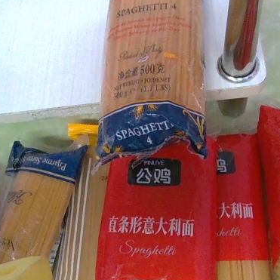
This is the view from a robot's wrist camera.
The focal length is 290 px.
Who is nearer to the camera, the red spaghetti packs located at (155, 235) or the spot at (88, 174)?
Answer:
The red spaghetti packs located at (155, 235)
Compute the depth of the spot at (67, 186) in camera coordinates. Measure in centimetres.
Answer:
About 25.5 cm
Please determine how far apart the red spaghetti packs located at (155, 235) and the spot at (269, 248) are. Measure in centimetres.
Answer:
About 8.9 cm
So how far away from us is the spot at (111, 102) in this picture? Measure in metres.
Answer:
About 0.204 m
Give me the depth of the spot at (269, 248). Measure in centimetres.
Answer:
About 20.8 cm
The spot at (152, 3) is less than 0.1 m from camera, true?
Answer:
No
